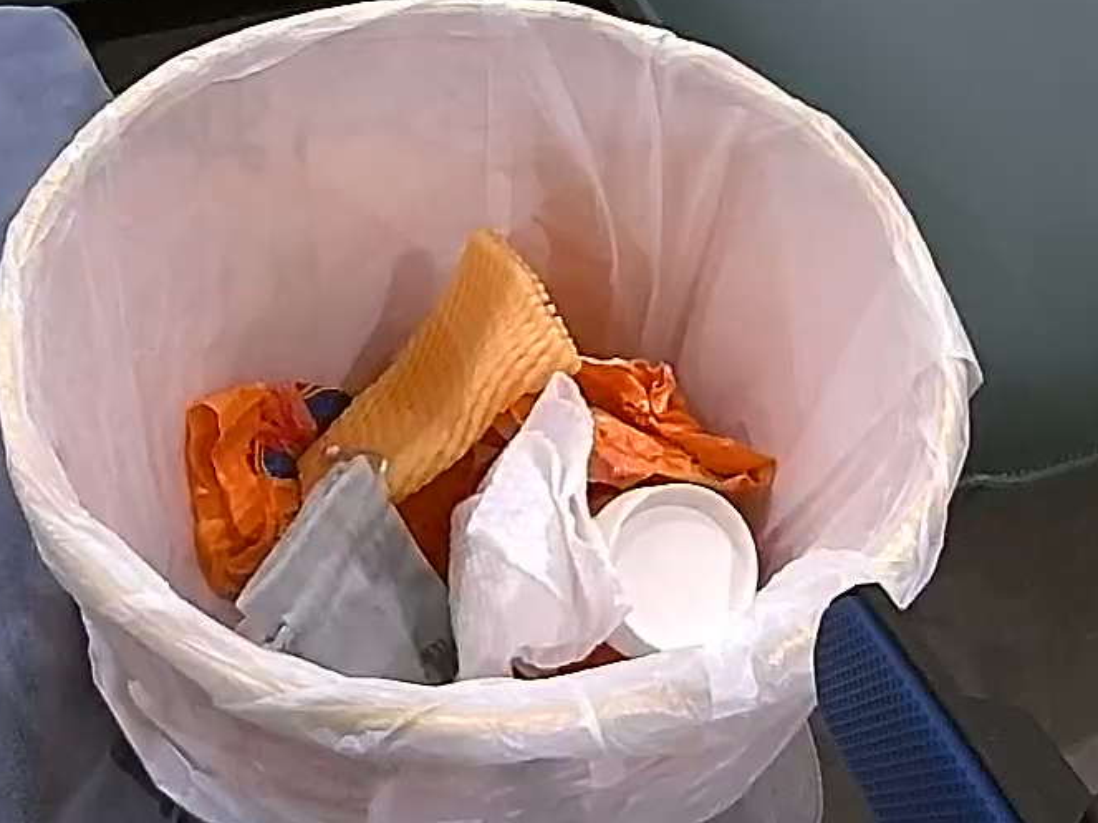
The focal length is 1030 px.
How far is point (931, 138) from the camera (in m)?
0.499
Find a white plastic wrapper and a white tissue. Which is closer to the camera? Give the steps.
White plastic wrapper: at (264, 214), depth ≈ 35.5 cm
White tissue: at (540, 601), depth ≈ 26.8 cm
Comparison: 26.8 < 35.5
Closer to the camera: white tissue
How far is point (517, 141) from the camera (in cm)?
35.8
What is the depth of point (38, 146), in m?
0.426
